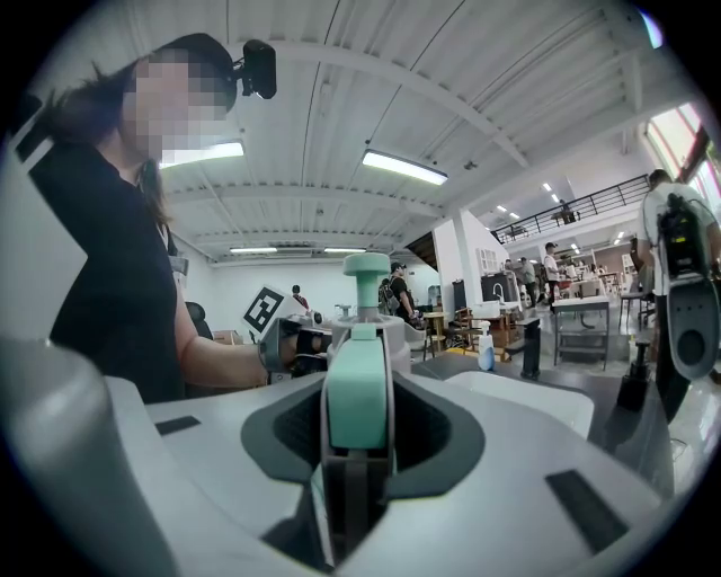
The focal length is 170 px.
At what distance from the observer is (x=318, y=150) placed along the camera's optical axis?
5.457ft

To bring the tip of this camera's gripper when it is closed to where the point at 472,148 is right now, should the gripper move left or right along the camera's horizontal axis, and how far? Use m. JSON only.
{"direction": "right", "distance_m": 1.440}

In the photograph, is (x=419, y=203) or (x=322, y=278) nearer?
(x=419, y=203)

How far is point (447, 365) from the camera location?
0.617m

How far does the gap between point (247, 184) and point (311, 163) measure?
101.9 centimetres

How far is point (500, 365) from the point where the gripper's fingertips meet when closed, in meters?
0.678

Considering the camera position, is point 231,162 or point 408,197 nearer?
point 231,162

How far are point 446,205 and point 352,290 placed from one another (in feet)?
11.832

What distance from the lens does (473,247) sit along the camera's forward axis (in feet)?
9.255

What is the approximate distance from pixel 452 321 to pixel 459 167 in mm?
3008

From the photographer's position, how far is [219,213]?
2389 mm

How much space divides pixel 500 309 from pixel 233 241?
5.244m

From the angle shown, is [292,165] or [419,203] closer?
[292,165]

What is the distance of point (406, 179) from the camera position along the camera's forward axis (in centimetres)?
238.7

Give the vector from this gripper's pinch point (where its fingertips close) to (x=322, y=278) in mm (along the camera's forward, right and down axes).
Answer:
(5077, -1284, -308)

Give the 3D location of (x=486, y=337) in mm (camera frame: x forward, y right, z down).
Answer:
(517, 435, 180)

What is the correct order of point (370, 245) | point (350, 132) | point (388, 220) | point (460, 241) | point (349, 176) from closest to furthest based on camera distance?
point (350, 132) → point (349, 176) → point (460, 241) → point (388, 220) → point (370, 245)

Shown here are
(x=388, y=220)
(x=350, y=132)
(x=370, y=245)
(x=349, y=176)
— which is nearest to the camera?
(x=350, y=132)

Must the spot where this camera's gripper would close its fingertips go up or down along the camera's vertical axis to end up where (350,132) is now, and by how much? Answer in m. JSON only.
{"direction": "up", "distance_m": 1.741}

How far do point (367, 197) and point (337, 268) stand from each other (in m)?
2.945

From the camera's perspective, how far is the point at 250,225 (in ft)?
10.167

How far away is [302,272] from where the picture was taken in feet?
16.430

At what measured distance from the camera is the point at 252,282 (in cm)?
453.8

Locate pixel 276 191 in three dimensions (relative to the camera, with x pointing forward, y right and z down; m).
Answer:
(2.151, -1.297, -1.423)

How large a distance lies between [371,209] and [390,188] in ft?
2.234

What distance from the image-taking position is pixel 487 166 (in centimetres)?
193.2

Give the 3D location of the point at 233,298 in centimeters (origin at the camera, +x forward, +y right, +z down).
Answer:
(431.6, -388.1, 32.7)
